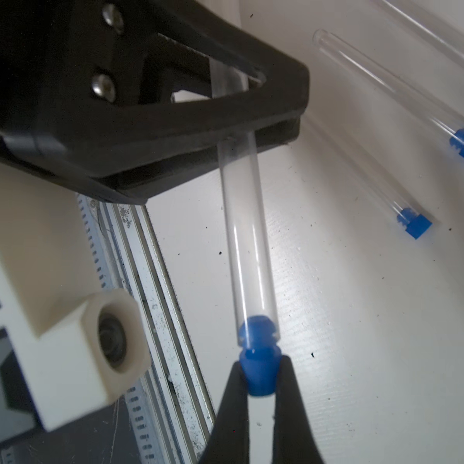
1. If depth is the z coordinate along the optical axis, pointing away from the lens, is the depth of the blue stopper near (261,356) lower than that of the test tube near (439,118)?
yes
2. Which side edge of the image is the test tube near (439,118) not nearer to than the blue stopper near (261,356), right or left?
left
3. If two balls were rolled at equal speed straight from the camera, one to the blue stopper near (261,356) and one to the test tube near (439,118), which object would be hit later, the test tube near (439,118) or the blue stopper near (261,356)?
the test tube
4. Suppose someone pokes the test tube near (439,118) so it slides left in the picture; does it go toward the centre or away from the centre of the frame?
toward the centre
